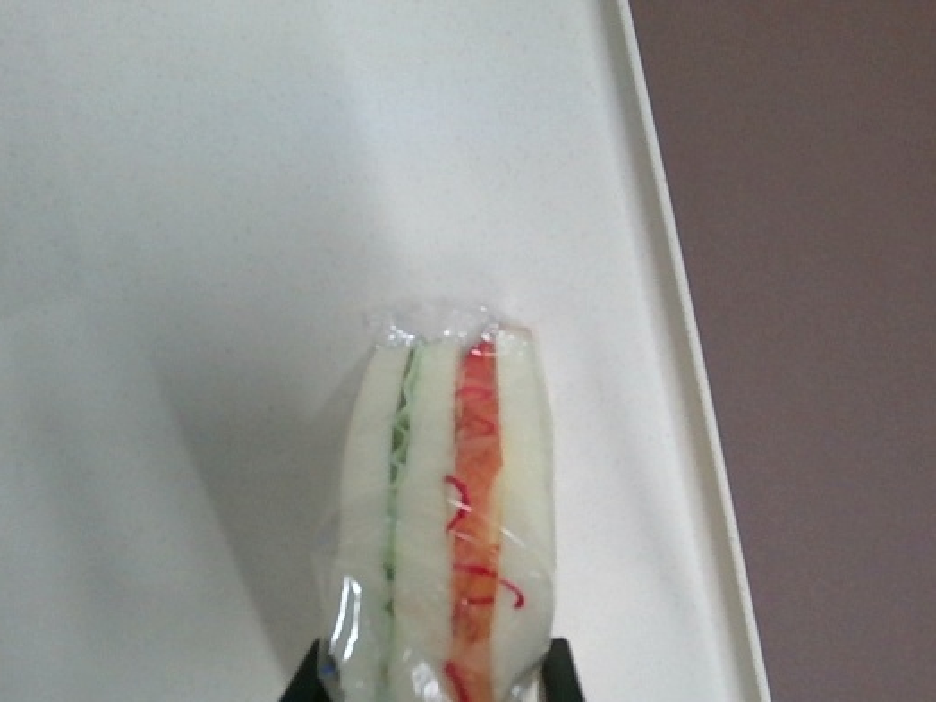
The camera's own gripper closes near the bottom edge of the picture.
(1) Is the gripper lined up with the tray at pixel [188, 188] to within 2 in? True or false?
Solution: false
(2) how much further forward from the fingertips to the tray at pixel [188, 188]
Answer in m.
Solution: 0.055
